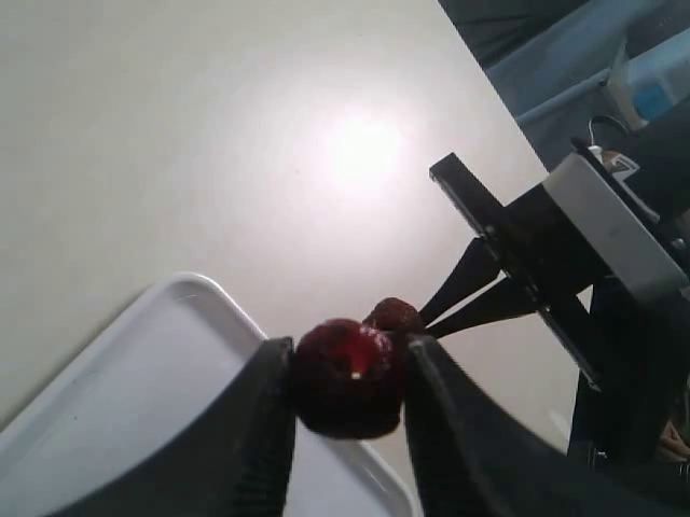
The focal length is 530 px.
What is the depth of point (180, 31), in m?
0.419
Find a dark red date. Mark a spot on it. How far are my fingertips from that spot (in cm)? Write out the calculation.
Where the fingertips would meet: pixel (350, 375), depth ≈ 12.0 cm
Dark red date: pixel (347, 379), depth ≈ 10.5 cm
Forward = object depth - fingertip depth = 10.5 - 12.0 = -1.5 cm
Right of the fingertips ≈ -0.1 cm
Down from the fingertips ≈ -0.3 cm
Straight-line distance = √(forward² + right² + down²) = √((-1.5)² + (-0.1)² + (-0.3)²) = 1.5 cm
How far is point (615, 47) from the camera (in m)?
1.845
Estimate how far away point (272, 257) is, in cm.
39.5
